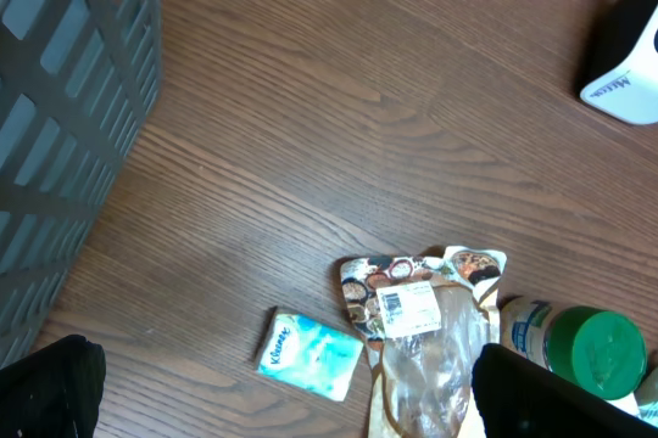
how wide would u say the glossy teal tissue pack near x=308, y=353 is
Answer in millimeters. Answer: 51 millimeters
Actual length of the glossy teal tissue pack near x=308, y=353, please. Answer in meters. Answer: 0.075 meters
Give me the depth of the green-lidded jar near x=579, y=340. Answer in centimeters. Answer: 28.8 centimeters
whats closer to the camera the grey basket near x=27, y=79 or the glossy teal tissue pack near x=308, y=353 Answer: The grey basket
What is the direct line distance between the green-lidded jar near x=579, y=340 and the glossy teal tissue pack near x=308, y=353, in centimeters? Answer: 20.0 centimeters
